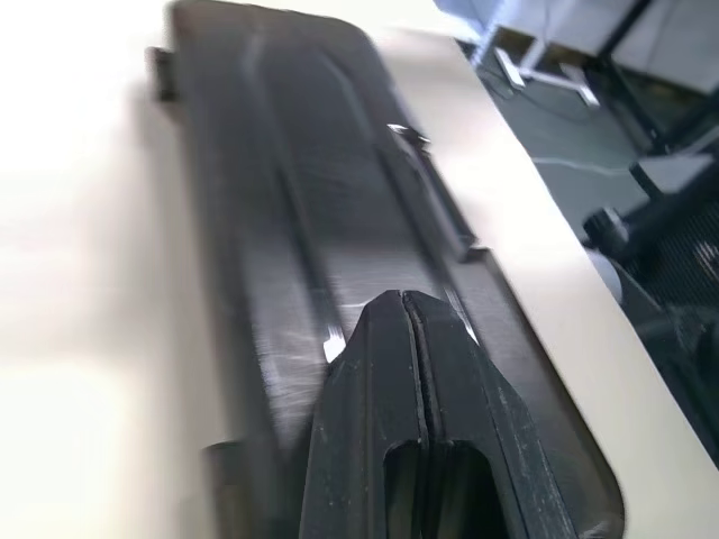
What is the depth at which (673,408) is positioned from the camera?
0.16 m

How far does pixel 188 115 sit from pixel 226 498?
0.441 feet

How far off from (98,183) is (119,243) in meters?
0.02

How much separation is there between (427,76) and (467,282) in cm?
13.6

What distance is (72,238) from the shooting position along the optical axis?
12.0cm

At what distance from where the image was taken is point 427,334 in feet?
0.25

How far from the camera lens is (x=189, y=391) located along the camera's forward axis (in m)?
0.10

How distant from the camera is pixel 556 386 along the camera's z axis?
13.4cm

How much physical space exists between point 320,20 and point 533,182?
0.451 feet

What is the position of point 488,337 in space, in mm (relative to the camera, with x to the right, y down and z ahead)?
(38, 19, 129)

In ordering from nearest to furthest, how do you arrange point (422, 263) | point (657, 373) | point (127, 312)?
point (127, 312)
point (422, 263)
point (657, 373)

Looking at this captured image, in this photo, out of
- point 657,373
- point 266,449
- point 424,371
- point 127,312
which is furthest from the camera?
point 657,373

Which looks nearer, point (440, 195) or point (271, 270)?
point (271, 270)

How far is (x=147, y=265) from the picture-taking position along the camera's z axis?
120mm

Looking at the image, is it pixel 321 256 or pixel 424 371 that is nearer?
pixel 424 371

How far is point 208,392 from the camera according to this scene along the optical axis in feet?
0.34

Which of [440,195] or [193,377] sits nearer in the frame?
[193,377]

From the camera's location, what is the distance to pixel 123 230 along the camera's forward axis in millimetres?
124

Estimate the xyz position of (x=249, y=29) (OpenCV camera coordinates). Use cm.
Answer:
(-4.9, -10.9, 19.7)

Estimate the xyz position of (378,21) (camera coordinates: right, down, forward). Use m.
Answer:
(0.011, -0.141, 0.247)

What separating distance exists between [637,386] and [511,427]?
0.399 ft

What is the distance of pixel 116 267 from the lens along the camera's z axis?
0.388 ft

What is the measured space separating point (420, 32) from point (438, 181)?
0.13 meters
